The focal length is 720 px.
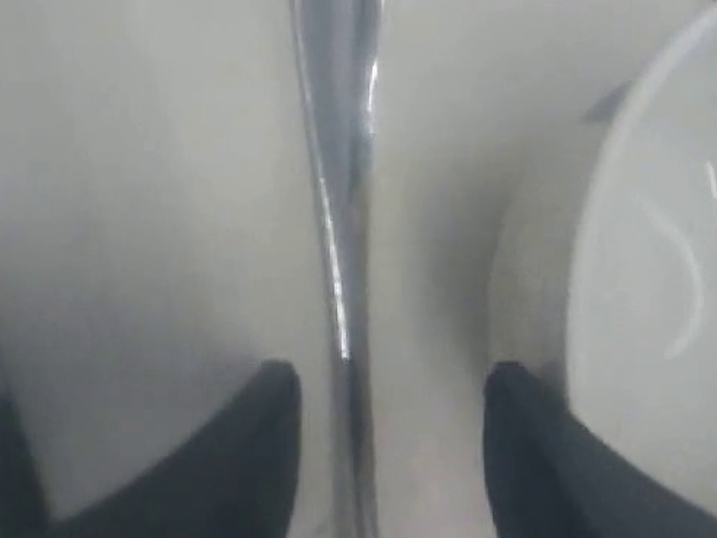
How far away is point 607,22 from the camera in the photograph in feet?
0.606

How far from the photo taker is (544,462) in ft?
0.282

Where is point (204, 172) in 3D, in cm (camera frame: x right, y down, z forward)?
(-3.0, -1.9, 14.2)

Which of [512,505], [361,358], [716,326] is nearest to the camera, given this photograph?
[512,505]

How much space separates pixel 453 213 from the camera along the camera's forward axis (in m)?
0.165

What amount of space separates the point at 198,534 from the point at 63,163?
0.085 metres

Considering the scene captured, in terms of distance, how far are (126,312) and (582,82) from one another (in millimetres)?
122

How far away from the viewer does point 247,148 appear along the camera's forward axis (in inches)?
5.75

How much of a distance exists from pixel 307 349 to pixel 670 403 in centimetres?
9.7

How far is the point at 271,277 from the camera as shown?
0.148 metres

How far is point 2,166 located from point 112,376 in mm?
41

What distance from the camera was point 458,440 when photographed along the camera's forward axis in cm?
16.4

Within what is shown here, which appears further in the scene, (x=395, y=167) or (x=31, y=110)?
(x=395, y=167)

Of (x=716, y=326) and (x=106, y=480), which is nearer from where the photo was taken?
(x=106, y=480)

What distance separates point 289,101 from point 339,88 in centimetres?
1.2

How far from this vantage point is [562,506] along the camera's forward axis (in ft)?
0.253

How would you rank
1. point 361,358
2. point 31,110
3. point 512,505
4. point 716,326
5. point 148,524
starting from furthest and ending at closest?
point 716,326
point 361,358
point 31,110
point 512,505
point 148,524

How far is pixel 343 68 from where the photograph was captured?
155mm

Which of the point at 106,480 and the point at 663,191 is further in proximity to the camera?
the point at 663,191

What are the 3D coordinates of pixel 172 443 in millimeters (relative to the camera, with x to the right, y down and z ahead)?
(-34, 32, 139)

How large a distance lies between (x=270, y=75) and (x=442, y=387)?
0.077 m

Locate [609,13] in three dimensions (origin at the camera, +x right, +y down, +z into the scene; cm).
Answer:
(6.6, -6.7, 18.5)

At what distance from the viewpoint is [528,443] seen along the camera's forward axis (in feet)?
0.304
